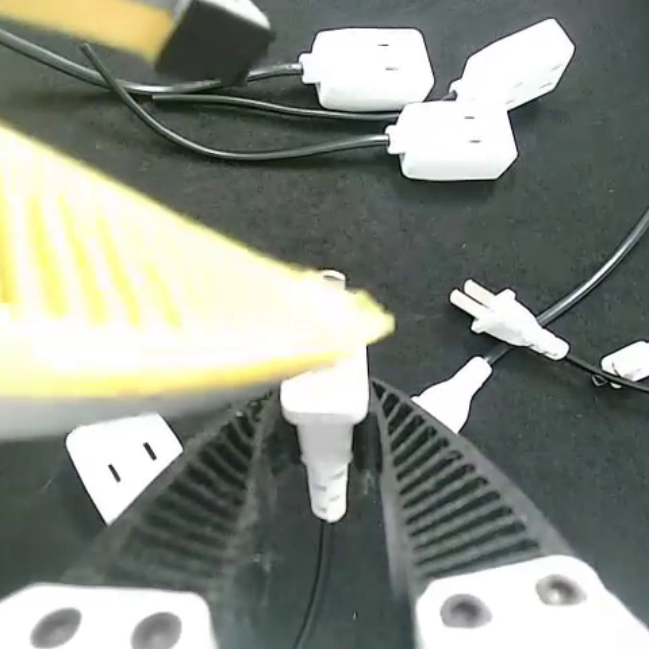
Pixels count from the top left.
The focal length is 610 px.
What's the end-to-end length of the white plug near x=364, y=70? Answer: around 56 millimetres
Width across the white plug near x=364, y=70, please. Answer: around 34 millimetres
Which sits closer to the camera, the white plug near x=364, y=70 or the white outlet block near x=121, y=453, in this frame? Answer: the white outlet block
